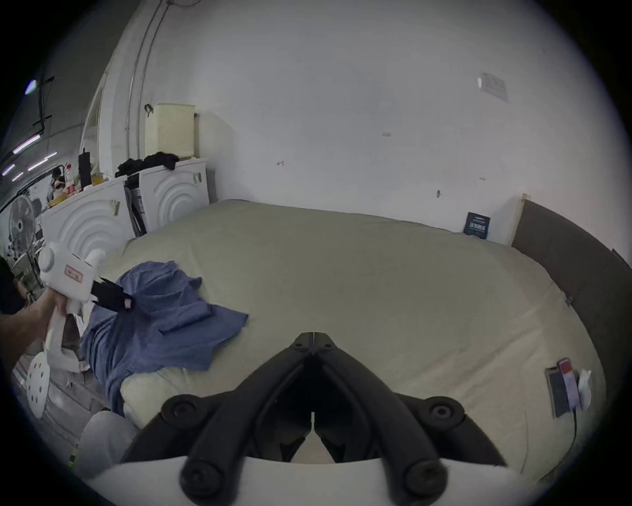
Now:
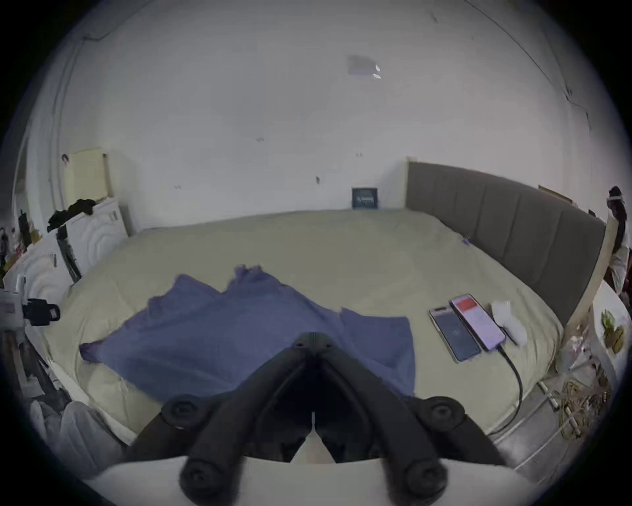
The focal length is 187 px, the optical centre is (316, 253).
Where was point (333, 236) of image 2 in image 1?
[464, 266]
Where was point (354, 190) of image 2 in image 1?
[469, 214]
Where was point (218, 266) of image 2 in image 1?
[348, 274]
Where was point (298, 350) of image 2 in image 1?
on the gripper
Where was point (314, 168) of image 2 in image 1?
[436, 181]
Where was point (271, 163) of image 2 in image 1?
[393, 163]
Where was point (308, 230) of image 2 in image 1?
[435, 251]
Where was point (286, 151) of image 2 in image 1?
[411, 154]
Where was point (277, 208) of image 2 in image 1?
[389, 213]
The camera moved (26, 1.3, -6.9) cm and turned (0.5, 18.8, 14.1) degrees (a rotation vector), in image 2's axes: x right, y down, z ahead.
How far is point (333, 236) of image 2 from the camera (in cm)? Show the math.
Same point in image 1: (464, 266)
Lens distortion: too large to triangulate
Depth ≈ 74.4 cm
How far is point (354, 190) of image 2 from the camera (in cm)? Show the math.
Same point in image 1: (469, 214)
Lens distortion: too large to triangulate
Depth ≈ 117.0 cm
